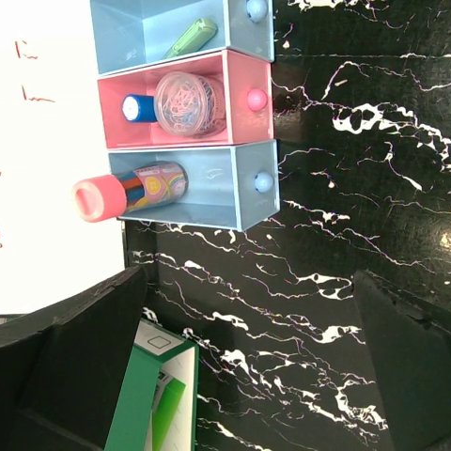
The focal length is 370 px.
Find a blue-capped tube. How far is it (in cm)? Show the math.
Location: (138, 107)
Edge pixels: (122, 108), (153, 108)
Size in pixels = 153 - 122 = 31 px
Real size ≈ 3.1 cm
Distance = focal length · real size / size in pixels = 370 · 3.1 / 31 = 37.0 cm
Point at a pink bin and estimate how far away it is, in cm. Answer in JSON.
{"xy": [233, 75], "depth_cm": 29.7}
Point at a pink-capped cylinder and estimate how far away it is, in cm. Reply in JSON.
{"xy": [131, 189], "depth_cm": 35.9}
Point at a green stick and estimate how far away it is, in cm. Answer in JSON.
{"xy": [190, 38], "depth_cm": 35.4}
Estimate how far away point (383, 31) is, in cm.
29.5
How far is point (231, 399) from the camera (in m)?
0.485
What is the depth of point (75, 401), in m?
0.092
